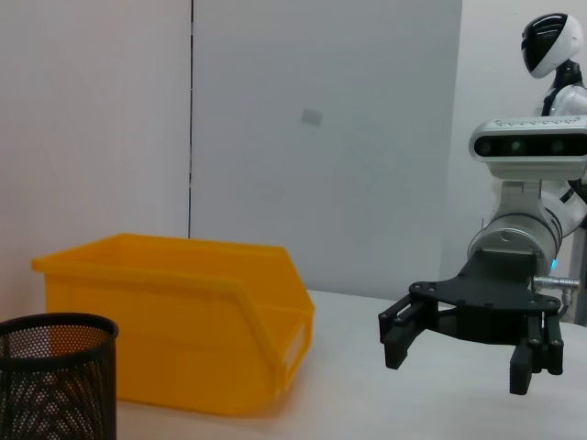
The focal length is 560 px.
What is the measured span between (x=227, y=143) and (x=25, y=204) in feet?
1.21

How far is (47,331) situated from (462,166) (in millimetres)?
2109

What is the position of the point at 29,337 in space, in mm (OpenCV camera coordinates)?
(-171, 77, 374)

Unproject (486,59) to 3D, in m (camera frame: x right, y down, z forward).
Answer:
(0.779, -0.642, 2.208)

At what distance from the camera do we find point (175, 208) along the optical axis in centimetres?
87.1

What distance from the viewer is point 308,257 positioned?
0.86 m

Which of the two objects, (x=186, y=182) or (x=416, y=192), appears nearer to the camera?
(x=416, y=192)

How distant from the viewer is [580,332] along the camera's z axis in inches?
27.72

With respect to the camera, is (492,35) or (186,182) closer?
(186,182)

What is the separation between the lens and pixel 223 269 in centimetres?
56.0

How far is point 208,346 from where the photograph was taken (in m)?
0.44

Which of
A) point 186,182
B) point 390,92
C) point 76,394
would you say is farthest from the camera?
point 186,182

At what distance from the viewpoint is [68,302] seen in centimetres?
46.5

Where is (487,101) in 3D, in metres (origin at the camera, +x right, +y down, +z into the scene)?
(0.789, -0.480, 2.224)

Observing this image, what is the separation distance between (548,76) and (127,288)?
2142mm

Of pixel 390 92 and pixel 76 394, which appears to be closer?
pixel 76 394

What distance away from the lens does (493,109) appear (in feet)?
7.29

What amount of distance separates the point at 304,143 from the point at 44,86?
379 millimetres

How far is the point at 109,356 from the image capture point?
1.121ft

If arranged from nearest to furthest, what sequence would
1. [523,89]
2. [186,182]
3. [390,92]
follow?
[390,92], [186,182], [523,89]

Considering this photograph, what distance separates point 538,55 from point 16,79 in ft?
6.14

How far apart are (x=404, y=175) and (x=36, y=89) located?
485 millimetres

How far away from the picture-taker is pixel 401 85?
0.79 meters
